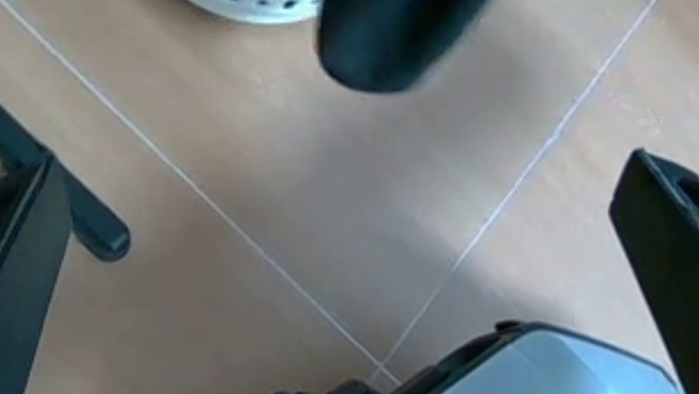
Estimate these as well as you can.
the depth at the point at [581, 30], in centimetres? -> About 108.1 cm.
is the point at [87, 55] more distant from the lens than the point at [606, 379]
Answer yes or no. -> Yes
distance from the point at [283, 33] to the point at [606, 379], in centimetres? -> Roughly 52.5 cm.
